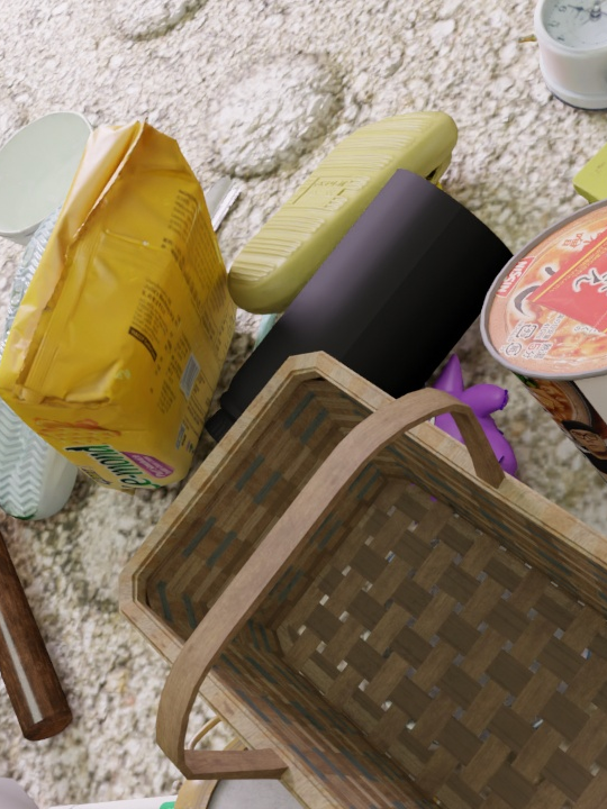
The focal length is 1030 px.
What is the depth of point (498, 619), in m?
0.483
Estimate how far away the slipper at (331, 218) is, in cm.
64.7
